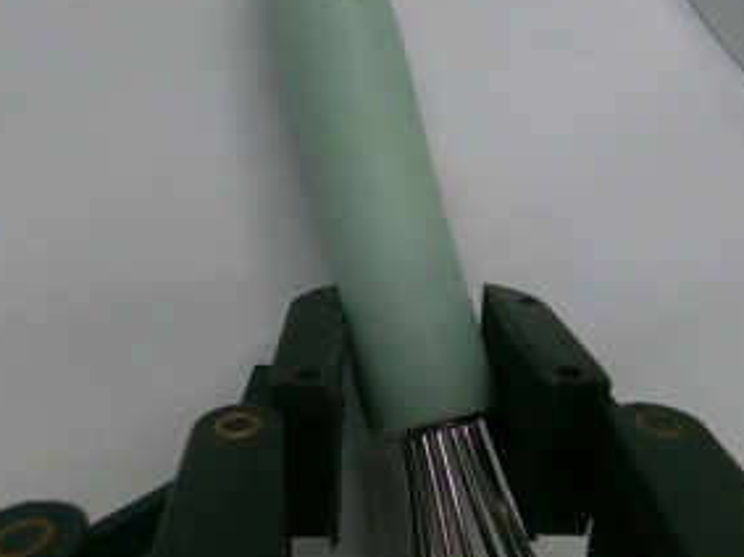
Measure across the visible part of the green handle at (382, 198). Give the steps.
Real size ~ 1.9 cm
Opposite edges: (320, 214), (434, 185)
Size in pixels = sqrt((434 - 320)**2 + (214 - 185)**2) = 118 px
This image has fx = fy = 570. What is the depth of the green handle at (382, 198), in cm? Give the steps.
Distance from the camera = focal length * real size / size in pixels = 570 * 1.9 / 118 = 9.2 cm
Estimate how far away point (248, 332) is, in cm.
10.9
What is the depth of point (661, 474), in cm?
6.1
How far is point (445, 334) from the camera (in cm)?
8.5
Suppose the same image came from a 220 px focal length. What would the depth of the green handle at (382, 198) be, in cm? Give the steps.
Distance from the camera = focal length * real size / size in pixels = 220 * 1.9 / 118 = 3.5 cm
